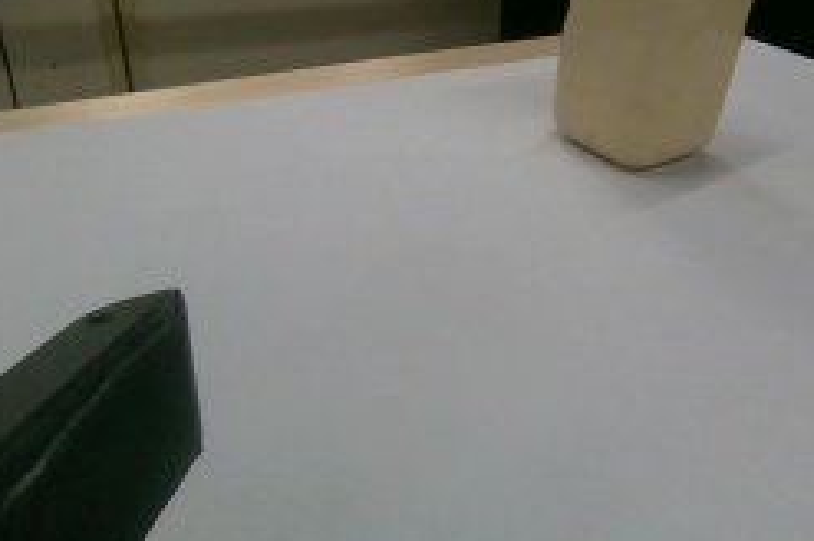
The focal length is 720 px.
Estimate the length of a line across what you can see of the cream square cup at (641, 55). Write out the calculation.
Physical size ≈ 9.8 cm
Opposite edges: (562, 39), (730, 73)
Apparent size = √((730 - 562)² + (73 - 39)²) = 171 px
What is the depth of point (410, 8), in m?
1.766
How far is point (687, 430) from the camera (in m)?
0.247
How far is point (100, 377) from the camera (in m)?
0.069
